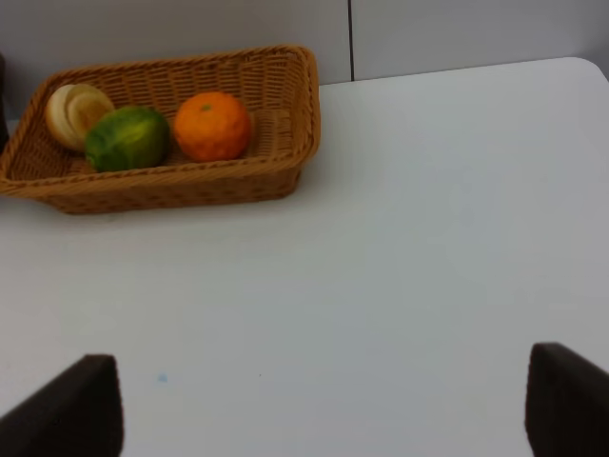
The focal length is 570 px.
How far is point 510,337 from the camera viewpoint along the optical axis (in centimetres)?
41.5

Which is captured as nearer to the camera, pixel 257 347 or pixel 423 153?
pixel 257 347

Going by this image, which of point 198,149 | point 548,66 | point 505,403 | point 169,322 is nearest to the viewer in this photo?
point 505,403

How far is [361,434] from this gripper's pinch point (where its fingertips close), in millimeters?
280

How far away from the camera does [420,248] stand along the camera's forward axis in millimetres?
481

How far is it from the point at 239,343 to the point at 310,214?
0.143 metres

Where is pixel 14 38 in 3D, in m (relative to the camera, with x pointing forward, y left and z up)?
(0.597, 0.298, 0.200)

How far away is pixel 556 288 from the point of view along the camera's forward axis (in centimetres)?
43.9

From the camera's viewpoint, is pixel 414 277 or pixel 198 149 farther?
pixel 198 149

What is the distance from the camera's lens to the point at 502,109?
59.5 cm

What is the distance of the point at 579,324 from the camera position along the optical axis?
416 millimetres

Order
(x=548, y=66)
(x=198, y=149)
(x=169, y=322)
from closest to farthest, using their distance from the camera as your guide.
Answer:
(x=169, y=322) → (x=198, y=149) → (x=548, y=66)

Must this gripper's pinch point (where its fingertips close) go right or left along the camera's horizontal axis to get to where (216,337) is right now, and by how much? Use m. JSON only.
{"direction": "left", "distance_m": 0.072}

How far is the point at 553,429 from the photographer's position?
10.8 centimetres

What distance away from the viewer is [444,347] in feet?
1.362

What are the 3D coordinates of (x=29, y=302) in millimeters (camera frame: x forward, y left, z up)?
(487, 230, -58)

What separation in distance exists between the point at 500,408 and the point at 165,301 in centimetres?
26.6

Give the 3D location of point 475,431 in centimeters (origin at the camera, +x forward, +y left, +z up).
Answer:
(37.2, -11.0, -12.7)

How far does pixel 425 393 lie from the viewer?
0.392 meters

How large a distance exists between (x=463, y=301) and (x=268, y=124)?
0.286 meters

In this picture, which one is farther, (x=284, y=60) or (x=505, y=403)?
(x=284, y=60)

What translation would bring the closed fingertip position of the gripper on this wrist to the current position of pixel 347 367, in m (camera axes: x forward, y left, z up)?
(0.292, -0.027, -0.066)

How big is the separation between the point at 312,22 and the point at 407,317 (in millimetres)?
333

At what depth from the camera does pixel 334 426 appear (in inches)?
15.12

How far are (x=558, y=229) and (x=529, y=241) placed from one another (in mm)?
27

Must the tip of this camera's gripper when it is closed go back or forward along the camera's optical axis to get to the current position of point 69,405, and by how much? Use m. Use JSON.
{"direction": "back", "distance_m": 0.022}

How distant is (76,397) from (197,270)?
0.394 metres
